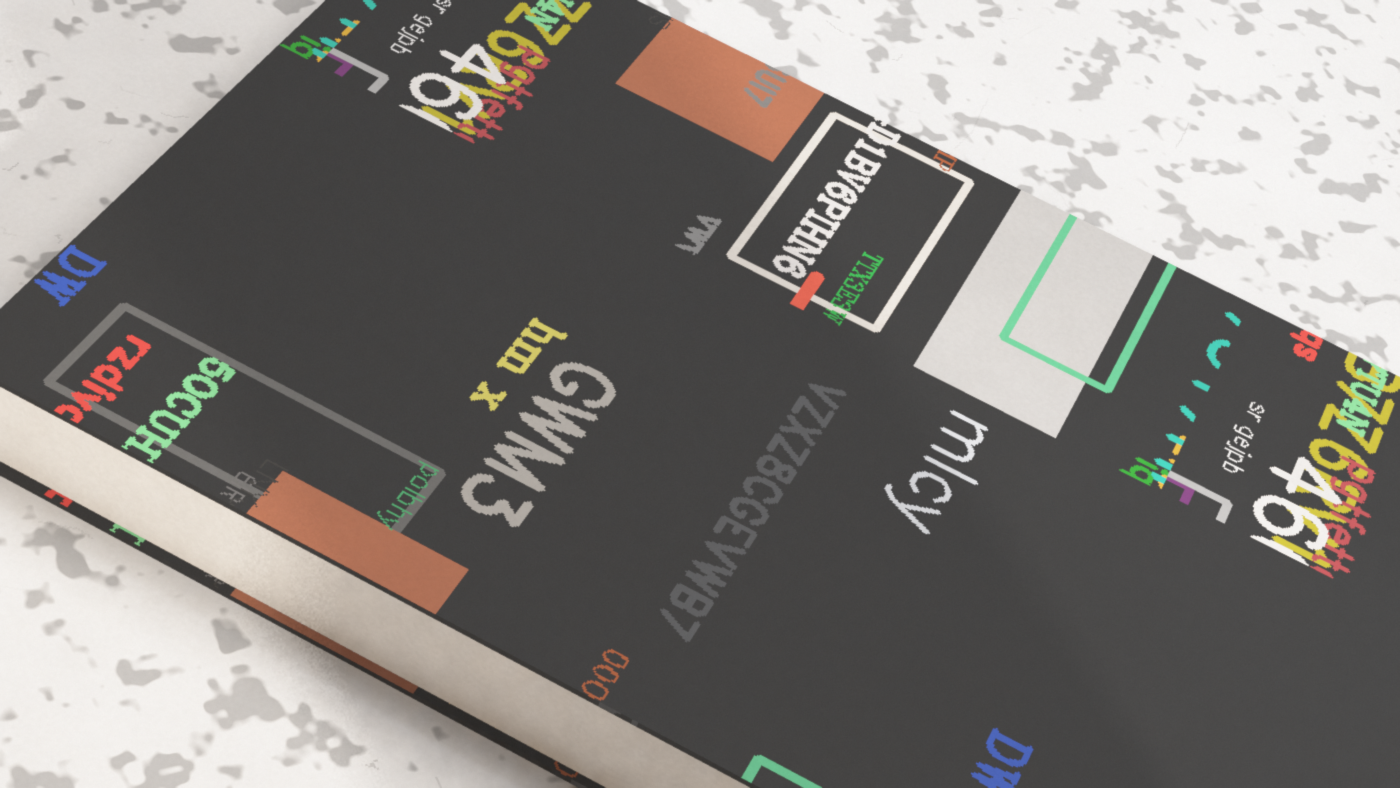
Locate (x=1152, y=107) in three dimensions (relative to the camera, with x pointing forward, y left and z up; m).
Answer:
(0.506, -0.084, 0.053)

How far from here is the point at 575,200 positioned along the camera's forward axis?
0.420 meters

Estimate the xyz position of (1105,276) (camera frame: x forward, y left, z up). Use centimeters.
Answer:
(43.9, -6.5, 1.9)

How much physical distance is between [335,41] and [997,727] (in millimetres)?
154

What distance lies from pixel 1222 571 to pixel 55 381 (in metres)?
0.168

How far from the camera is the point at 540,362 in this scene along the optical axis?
394 mm

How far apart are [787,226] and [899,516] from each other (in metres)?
0.060

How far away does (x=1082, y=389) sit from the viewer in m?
0.419

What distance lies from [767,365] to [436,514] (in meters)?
0.062

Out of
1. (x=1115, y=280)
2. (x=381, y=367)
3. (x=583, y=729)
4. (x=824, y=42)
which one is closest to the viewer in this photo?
(x=583, y=729)

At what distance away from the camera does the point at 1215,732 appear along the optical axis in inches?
14.85

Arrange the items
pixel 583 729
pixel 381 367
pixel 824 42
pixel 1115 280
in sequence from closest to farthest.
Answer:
pixel 583 729
pixel 381 367
pixel 1115 280
pixel 824 42

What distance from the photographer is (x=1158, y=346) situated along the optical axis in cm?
43.1

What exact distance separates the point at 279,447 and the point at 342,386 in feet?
0.050

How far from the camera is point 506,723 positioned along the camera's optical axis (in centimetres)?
36.8

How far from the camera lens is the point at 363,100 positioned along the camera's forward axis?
0.424 metres

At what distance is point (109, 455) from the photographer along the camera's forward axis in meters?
0.369

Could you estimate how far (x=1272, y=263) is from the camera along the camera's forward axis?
482mm

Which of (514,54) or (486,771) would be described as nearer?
(486,771)

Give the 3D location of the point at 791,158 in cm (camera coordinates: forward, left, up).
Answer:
(44.0, -1.5, 3.8)

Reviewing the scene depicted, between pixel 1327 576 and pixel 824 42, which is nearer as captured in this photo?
pixel 1327 576

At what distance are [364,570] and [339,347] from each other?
0.133 ft

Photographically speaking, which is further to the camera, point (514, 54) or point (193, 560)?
point (514, 54)
